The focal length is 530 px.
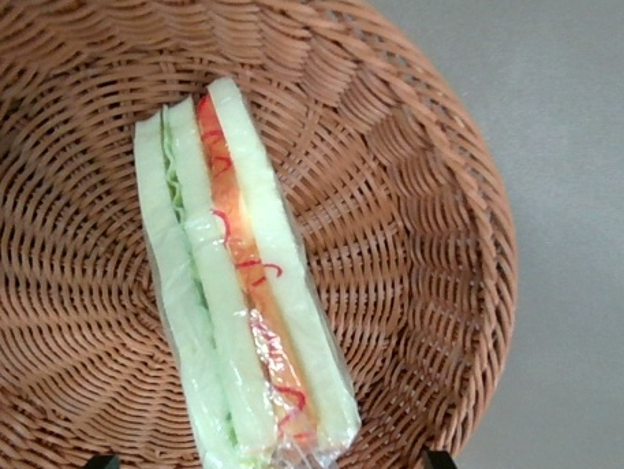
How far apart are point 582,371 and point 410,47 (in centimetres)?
22.8

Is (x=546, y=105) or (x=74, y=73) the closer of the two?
(x=74, y=73)

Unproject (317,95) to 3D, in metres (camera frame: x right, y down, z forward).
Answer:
(0.003, -0.061, 0.235)

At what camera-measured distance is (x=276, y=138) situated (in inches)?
9.46

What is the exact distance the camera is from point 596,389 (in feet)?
1.02

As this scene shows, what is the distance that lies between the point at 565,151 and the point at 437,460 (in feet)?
0.63

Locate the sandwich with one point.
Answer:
(240,298)

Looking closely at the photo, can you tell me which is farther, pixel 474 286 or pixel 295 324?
pixel 474 286

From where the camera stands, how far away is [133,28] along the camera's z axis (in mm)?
215

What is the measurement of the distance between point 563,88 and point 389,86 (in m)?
0.11

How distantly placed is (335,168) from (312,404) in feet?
0.39

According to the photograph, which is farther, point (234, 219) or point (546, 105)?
point (546, 105)

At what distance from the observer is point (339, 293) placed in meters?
0.27

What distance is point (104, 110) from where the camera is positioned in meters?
0.23

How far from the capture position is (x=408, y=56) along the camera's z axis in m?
0.19

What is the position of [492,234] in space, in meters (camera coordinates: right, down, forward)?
(0.075, 0.000, 0.215)

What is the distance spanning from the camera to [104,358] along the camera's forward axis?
27.4cm

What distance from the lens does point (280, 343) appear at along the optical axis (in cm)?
16.7
